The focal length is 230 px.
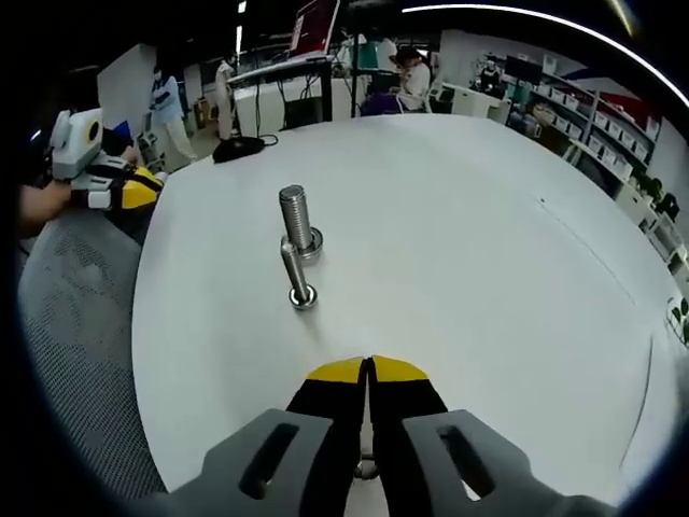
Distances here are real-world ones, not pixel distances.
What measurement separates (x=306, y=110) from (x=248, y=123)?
1.642 ft

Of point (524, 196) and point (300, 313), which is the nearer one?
point (300, 313)

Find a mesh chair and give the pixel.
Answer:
(75, 323)

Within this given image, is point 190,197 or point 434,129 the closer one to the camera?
point 190,197

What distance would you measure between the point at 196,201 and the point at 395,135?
0.400m

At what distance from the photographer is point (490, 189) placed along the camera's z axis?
29.2cm

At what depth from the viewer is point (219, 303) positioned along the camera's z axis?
0.527 ft

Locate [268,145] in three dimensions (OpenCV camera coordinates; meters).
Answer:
(-0.183, -0.224, 0.396)

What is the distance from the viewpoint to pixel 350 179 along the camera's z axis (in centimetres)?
28.9

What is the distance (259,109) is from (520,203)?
1.910 m

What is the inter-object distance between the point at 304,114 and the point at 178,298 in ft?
6.243

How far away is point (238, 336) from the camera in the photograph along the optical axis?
5.63 inches

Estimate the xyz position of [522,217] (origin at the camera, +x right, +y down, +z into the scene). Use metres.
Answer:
(0.225, -0.054, 0.249)

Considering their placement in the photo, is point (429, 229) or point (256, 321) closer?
point (256, 321)

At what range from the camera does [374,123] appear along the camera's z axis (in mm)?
493

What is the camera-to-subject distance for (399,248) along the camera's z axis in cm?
20.5

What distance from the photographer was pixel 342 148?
1.211ft

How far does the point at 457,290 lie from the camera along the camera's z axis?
0.173 m
